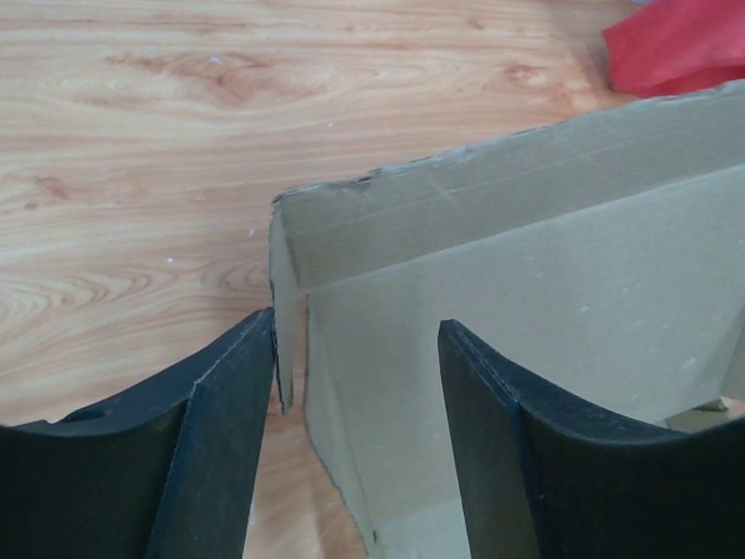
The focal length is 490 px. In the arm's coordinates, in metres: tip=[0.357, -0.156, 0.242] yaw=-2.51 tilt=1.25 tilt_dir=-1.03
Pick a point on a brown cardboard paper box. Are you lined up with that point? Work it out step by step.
Brown cardboard paper box: at (536, 271)
Where the gripper would land, going straight down: (322, 351)
Error right in the image ≈ 0.093 m
Error up in the image ≈ 0.039 m
Image right, in the arm's axes = (cos(yaw), sin(yaw)) = (cos(-2.51), sin(-2.51)) = (-0.807, -0.590)
Image up, in the arm's axes = (-sin(yaw), cos(yaw)) = (0.590, -0.807)
Move = error right × image right + error up × image up = 0.093 × (-0.807, -0.590) + 0.039 × (0.590, -0.807) = (-0.052, -0.086) m
Goal = tip + move = (0.357, -0.156) + (-0.052, -0.086) = (0.305, -0.242) m
Length of the move = √((-0.052)² + (-0.086)²) = 0.100 m
Lined up (within 0.02 m)? 0.100 ≥ 0.02, so no
